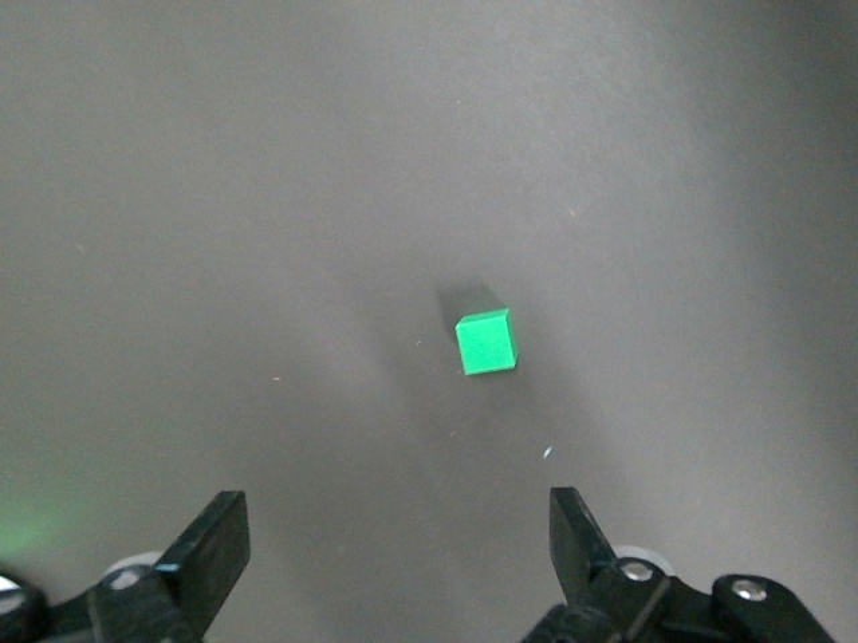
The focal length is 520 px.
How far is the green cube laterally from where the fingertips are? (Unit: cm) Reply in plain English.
Close to 4.7 cm right.

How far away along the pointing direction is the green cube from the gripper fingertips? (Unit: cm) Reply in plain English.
Still 19.5 cm.

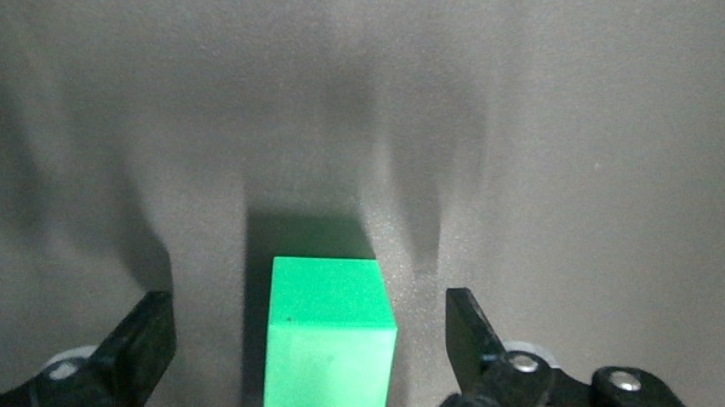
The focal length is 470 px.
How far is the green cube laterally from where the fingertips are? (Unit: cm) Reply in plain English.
Close to 0.8 cm right.

